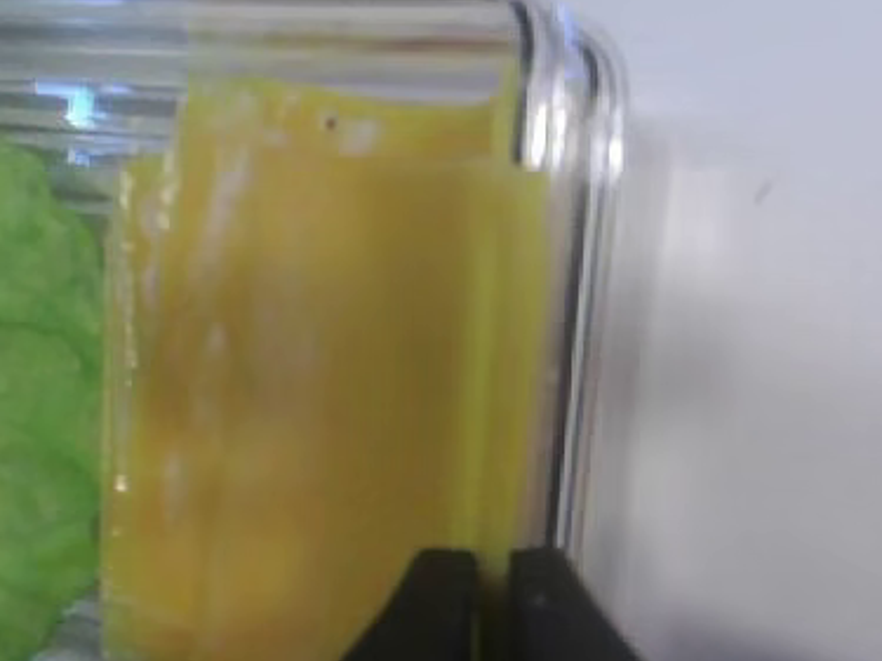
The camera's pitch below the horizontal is 65°.
